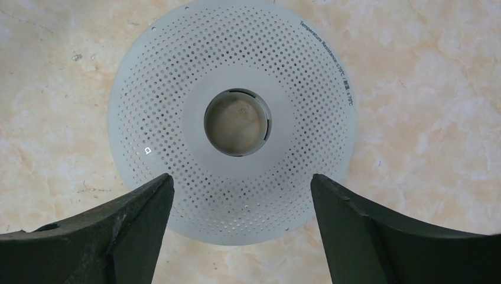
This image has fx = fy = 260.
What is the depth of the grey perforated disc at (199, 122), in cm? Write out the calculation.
Physical size: about 19.7 cm
Edge pixels: (109, 122), (355, 122)
Size in the image = 355 - 109 = 246 px
Distance from the camera = focal length * physical size / size in the image = 260 * 19.7 / 246 = 20.8 cm
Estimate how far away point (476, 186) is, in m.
0.31
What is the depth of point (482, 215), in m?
0.31
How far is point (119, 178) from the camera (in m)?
0.26
